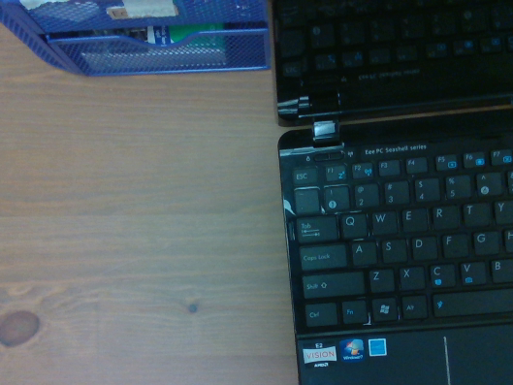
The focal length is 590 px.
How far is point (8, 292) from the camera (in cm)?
36.3
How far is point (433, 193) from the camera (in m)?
0.311
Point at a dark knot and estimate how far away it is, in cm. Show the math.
Location: (13, 329)
Endpoints: (13, 311), (22, 343)
Span in pixels = √((22 - 13)² + (343 - 311)²) = 33 px
Actual span ≈ 2.0 cm
Depth = focal length · actual span / span in pixels = 590 · 2.0 / 33 = 35.8 cm
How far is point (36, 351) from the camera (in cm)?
35.9
